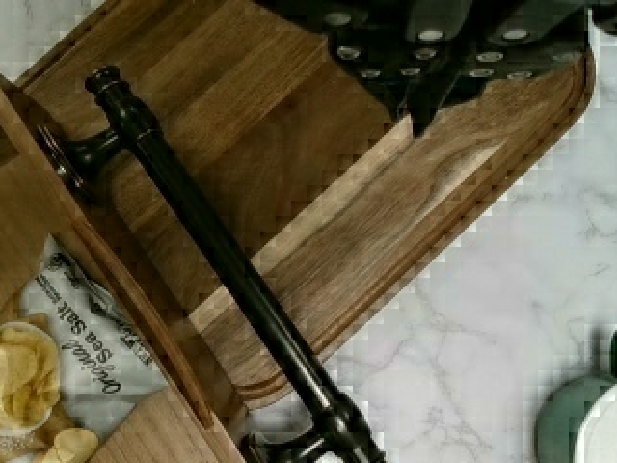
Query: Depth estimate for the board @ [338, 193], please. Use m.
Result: Approximately 0.442m
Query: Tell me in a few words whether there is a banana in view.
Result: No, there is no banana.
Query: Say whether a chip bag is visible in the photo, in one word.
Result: Yes
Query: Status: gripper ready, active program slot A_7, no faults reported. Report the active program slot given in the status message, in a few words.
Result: Slot A_7
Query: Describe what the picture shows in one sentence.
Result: A wooden tray with a black bar handle and a bag of sea salt chips inside sits partly over a wooden board on a white marbled surface, with a dark gripper at the top and a green and white object at the lower right.
